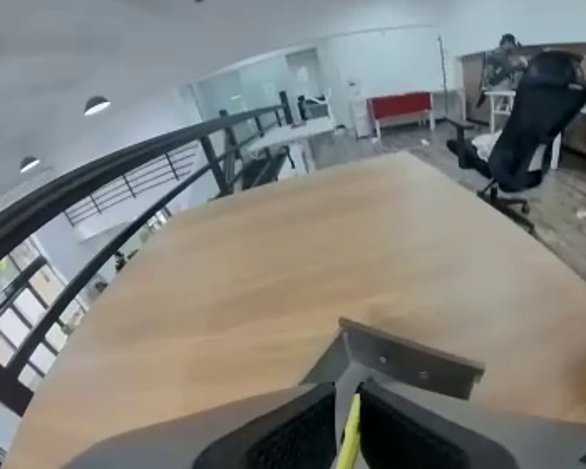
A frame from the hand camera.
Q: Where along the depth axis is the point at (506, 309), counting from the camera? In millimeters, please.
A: 189mm.
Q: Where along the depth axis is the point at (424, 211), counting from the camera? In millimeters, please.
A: 395mm.
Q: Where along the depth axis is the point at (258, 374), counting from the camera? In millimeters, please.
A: 232mm.
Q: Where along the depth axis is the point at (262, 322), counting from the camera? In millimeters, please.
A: 295mm.
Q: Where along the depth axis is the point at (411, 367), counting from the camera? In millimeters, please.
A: 154mm.
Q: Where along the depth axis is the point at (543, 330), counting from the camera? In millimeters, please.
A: 151mm.
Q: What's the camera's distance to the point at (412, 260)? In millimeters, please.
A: 303mm.
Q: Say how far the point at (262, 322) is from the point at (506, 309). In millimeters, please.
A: 273mm.
